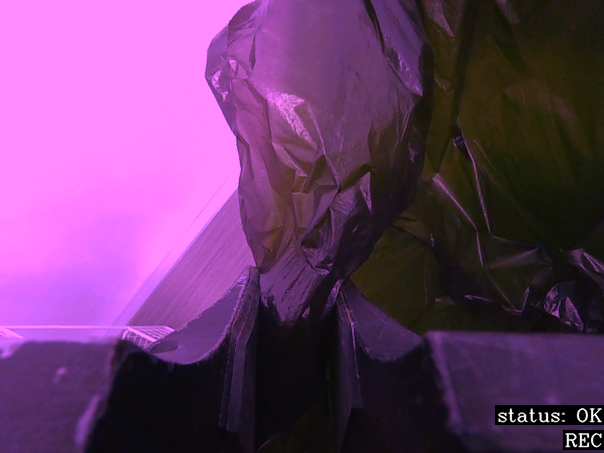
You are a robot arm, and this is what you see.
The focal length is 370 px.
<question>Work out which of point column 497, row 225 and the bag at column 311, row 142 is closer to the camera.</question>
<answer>The bag at column 311, row 142</answer>
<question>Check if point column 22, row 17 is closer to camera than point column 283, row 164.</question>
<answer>No</answer>
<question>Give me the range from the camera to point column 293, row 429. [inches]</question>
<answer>4.6 inches</answer>
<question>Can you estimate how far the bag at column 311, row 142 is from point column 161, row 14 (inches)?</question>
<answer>15.1 inches</answer>
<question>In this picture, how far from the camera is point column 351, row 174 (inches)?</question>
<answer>4.2 inches</answer>
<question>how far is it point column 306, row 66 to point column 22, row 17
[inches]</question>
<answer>13.5 inches</answer>
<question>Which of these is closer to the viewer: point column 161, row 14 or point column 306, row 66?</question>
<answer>Point column 306, row 66</answer>
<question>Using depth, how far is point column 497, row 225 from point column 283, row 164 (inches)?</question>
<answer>7.9 inches</answer>
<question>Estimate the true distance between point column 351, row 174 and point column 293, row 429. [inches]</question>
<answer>3.2 inches</answer>
